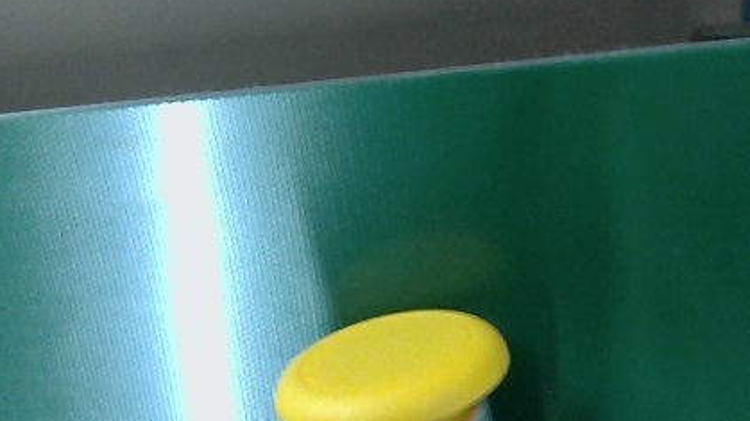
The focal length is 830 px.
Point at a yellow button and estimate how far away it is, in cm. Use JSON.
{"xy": [392, 380], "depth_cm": 13.2}
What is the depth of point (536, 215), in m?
0.149
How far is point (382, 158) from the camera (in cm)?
15.0
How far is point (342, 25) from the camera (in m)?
0.215
